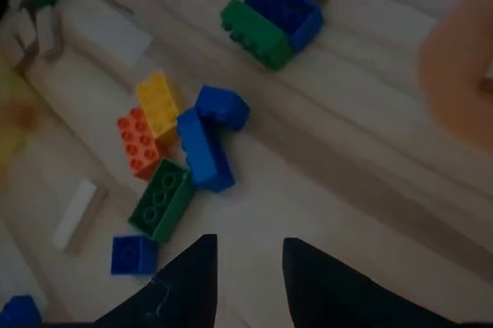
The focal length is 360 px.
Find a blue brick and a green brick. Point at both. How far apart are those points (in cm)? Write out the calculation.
Blue brick: at (206, 157), depth ≈ 27.0 cm
Green brick: at (256, 34), depth ≈ 27.7 cm
Gap across the image ≈ 10.5 cm
Depth gap = 27.7 - 27.0 = 0.7 cm
Straight-line distance = √(gap across the image² + depth gap²) = √(10.5² + 0.7²) = 10.5 cm
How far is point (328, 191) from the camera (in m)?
0.26
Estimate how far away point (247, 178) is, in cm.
28.7
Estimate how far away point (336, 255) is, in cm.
24.3
